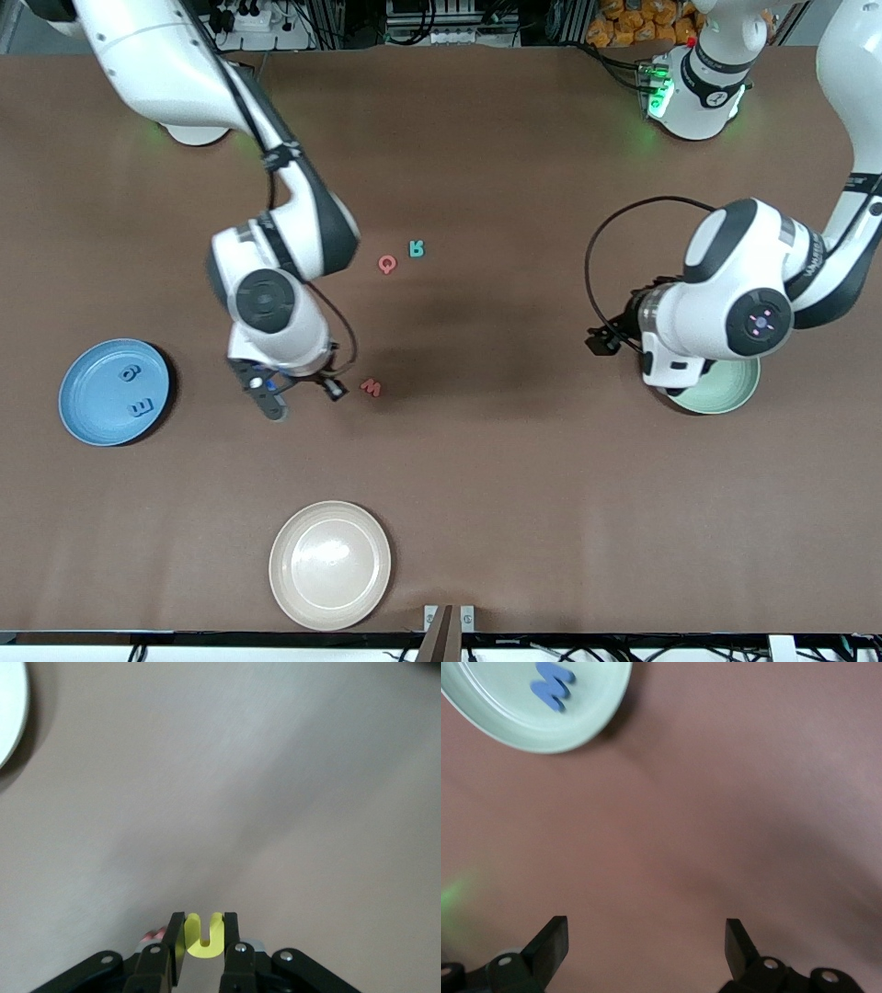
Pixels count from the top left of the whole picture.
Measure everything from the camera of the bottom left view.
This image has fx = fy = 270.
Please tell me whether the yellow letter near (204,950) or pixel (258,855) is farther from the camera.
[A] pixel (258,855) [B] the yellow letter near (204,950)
A

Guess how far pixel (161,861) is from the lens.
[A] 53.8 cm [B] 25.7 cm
B

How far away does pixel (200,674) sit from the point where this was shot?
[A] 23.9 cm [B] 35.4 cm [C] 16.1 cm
A

